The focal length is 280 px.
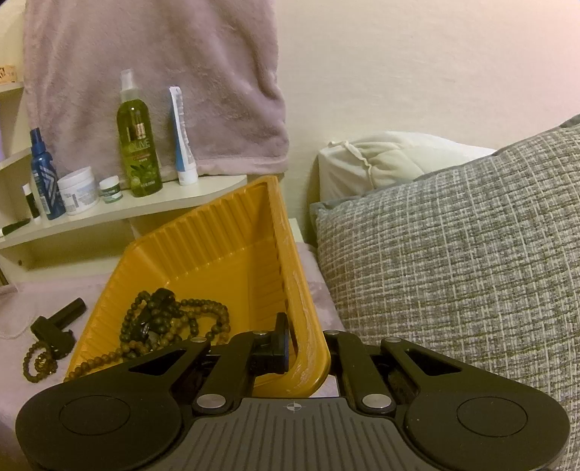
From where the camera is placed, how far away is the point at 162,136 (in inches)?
13.96

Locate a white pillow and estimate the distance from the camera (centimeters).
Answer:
(388, 160), 32.8 centimeters

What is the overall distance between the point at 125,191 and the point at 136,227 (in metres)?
0.08

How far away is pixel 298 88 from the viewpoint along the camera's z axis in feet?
1.29

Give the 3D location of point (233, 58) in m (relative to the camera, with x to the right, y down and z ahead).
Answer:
(-0.076, -0.236, 0.317)

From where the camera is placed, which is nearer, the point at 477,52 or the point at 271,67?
the point at 271,67

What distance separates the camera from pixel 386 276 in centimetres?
23.6

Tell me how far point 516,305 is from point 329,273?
0.646 ft

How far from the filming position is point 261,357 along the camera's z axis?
8.4 cm

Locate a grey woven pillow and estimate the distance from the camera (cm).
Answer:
(464, 274), 18.3 cm

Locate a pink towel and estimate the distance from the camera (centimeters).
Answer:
(154,66), 30.6 centimeters

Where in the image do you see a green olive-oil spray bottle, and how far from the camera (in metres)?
(139, 141), 0.320 metres

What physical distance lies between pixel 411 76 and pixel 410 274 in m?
0.37

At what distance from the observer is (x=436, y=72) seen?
1.276 feet

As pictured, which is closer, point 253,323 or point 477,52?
point 253,323

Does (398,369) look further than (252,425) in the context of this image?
Yes

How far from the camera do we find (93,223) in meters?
0.32

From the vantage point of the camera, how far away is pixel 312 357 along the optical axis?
0.09m

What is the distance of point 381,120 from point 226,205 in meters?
0.30

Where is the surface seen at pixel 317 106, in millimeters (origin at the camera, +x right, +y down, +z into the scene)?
(42, -204, 410)

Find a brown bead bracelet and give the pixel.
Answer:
(37, 361)

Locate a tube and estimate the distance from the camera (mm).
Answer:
(182, 137), 338 mm

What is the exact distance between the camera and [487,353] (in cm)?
14.9
